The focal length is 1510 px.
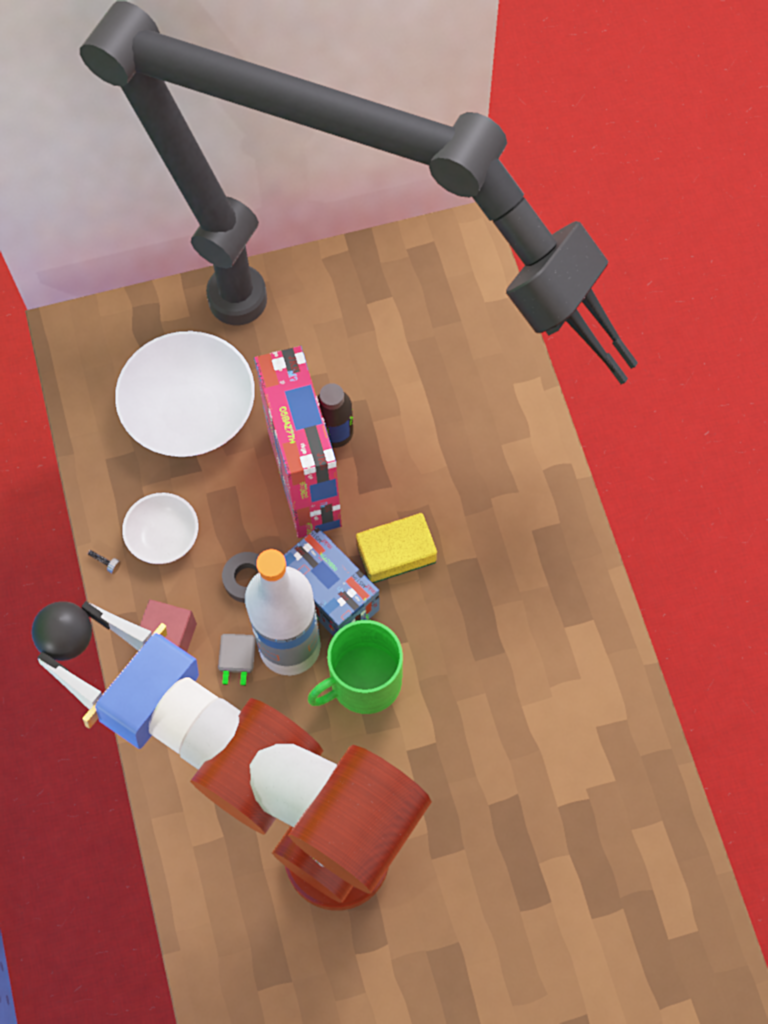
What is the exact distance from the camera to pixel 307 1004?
1.714 m

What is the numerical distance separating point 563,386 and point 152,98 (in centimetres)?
123.3

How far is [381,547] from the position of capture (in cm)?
187.9

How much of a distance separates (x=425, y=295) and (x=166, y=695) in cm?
76.8

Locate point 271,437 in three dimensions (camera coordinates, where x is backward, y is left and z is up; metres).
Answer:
(-1.917, 0.143, 0.095)

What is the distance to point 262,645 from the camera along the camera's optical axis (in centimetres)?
177.4

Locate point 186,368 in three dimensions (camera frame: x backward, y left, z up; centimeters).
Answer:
(-200.4, 26.2, 19.1)

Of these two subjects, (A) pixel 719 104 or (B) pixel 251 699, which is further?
(A) pixel 719 104

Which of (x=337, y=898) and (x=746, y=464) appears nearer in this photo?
(x=337, y=898)

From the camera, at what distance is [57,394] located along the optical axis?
2004mm

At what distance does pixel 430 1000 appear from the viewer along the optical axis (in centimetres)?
171.4

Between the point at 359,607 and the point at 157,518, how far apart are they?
1.006 ft

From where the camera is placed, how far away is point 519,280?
5.325 feet

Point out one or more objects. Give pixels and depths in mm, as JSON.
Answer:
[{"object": "ball", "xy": [62, 630], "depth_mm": 1557}, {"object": "sponge", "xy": [396, 548], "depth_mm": 1879}]

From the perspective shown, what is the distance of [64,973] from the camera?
92.92 inches

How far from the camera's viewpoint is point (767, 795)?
245.5cm

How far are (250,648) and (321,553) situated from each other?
149 mm
